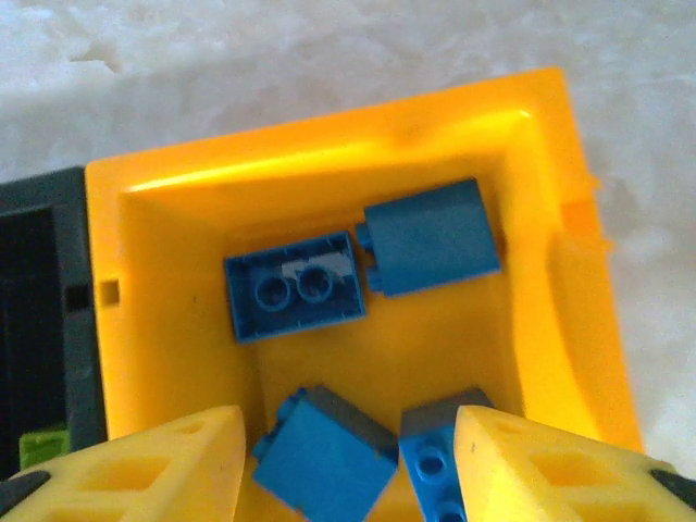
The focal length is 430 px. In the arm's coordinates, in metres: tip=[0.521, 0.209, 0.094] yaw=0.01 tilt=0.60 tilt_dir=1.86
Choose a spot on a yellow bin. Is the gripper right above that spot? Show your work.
Yellow bin: at (326, 152)
Going straight down, the gripper lands at: (386, 378)
Offset right in the image ~ -0.005 m
Offset up in the image ~ 0.063 m
Image right, in the arm's axes = (cos(yaw), sin(yaw)) = (cos(0.01), sin(0.01)) = (1.000, 0.010)
Image up, in the arm's axes = (-sin(yaw), cos(yaw)) = (-0.010, 1.000)
Move = offset right * image right + offset up * image up = -0.005 * (1.000, 0.010) + 0.063 * (-0.010, 1.000) = (-0.006, 0.063) m
New position = tip + move = (0.521, 0.209) + (-0.006, 0.063) = (0.515, 0.272) m
Distance to move = sqrt((-0.006)**2 + 0.063**2) = 0.063 m
Lined up (within 0.02 m)? 0.063 >= 0.02, so no
